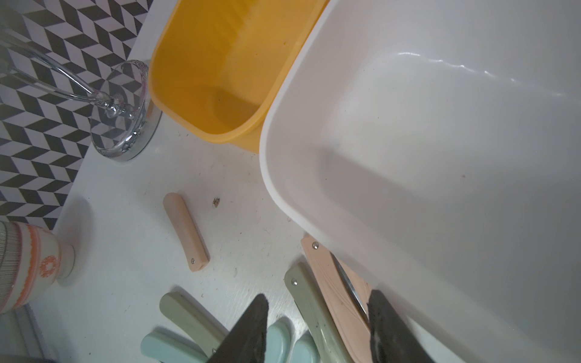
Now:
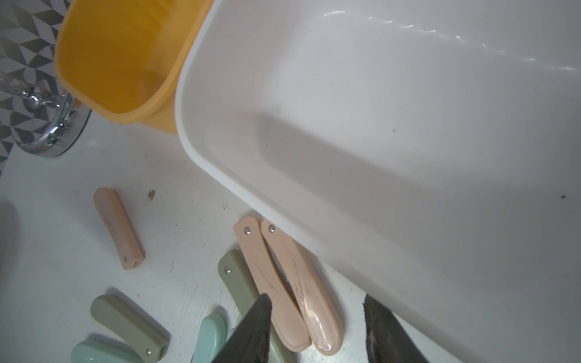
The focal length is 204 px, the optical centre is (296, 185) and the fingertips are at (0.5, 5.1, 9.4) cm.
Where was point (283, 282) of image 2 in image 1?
[353, 300]
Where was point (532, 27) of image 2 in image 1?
out of view
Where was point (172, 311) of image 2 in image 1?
[235, 314]
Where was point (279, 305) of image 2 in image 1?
[349, 322]
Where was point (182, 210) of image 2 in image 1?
[246, 219]
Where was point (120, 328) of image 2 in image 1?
[187, 326]
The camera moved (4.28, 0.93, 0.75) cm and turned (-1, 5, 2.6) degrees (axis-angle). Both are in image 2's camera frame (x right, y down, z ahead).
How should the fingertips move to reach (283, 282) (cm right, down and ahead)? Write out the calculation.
Match in image 1: (353, 300)
Lens distortion: small
With the camera's turn undone = (353, 300) rotated by (1, -5, -2.6) degrees = (339, 291)
Parallax in x = 339 − 283 = 56 px
Pixels from centre = 339 − 296 = 43 px
Depth = (focal length × move right − pixels from centre × move ahead) ÷ parallax = (204 × 4.28 − 43 × 0.75) ÷ 56 = (873.12 − 32.25) ÷ 56 = 840.87 ÷ 56 = 15.0 cm
Right of the camera ≈ -0.9 cm
Down from the camera ≈ 6.7 cm
From the fingertips = (right, down, depth) − fingertips = (-0.9, 6.7, 15.0) − (0.5, 5.1, 9.4) = (-1.4, 1.6, 5.6) cm
Between the fingers? no
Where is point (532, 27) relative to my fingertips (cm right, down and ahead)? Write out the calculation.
Match in image 1: out of view, so can't triangulate
Depth ≈ 10.8 cm
Right of the camera ≈ 12.5 cm
Down from the camera ≈ -7.9 cm
From the fingertips = (right, down, depth) − fingertips = (12.5, -7.9, 10.8) − (0.5, 5.1, 9.4) = (12.0, -13.0, 1.4) cm
Between the fingers? no
